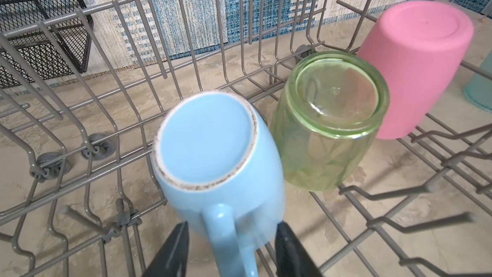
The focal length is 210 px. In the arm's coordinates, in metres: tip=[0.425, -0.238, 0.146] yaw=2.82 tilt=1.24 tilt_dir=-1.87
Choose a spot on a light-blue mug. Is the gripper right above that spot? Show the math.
Light-blue mug: at (215, 157)
Spot straight below the gripper: (229, 236)
Gap right in the picture ≈ -0.006 m
Gap up in the picture ≈ 0.028 m
Picture right, in the arm's axes = (cos(yaw), sin(yaw)) = (cos(2.82), sin(2.82)) = (-0.949, 0.316)
Picture up, in the arm's axes = (-sin(yaw), cos(yaw)) = (-0.316, -0.949)
Move = gap right × picture right + gap up × picture up = -0.006 × (-0.949, 0.316) + 0.028 × (-0.316, -0.949) = (-0.003, -0.028) m
Target = tip + move = (0.425, -0.238) + (-0.003, -0.028) = (0.422, -0.266) m
Distance to move = √((-0.003)² + (-0.028)²) = 0.028 m
Lined up (within 0.02 m)? 0.028 ≥ 0.02, so no
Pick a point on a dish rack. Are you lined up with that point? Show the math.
Dish rack: at (49, 166)
Spot straight below the gripper: (229, 236)
Gap right in the picture ≈ -0.212 m
Gap up in the picture ≈ 0.101 m
Picture right, in the arm's axes = (cos(yaw), sin(yaw)) = (cos(2.82), sin(2.82)) = (-0.949, 0.316)
Picture up, in the arm's axes = (-sin(yaw), cos(yaw)) = (-0.316, -0.949)
Move = gap right × picture right + gap up × picture up = -0.212 × (-0.949, 0.316) + 0.101 × (-0.316, -0.949) = (0.169, -0.163) m
Target = tip + move = (0.425, -0.238) + (0.169, -0.163) = (0.594, -0.401) m
Distance to move = √(0.169² + (-0.163)²) = 0.235 m
Lined up (within 0.02 m)? 0.235 ≥ 0.02, so no
